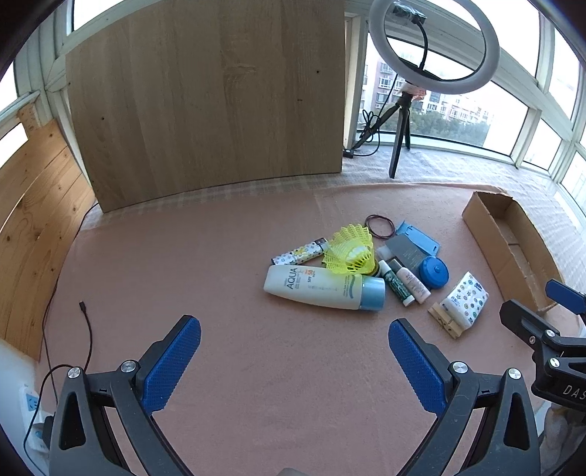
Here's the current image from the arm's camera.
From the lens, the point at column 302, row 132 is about 38.5 cm away.
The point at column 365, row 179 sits 43.6 cm from the camera.
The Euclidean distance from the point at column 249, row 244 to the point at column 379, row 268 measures 18.5 cm.
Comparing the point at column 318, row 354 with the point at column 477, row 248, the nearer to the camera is the point at column 318, row 354.
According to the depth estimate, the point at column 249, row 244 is 32.7 cm from the camera.
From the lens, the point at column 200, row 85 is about 29.8 cm away.
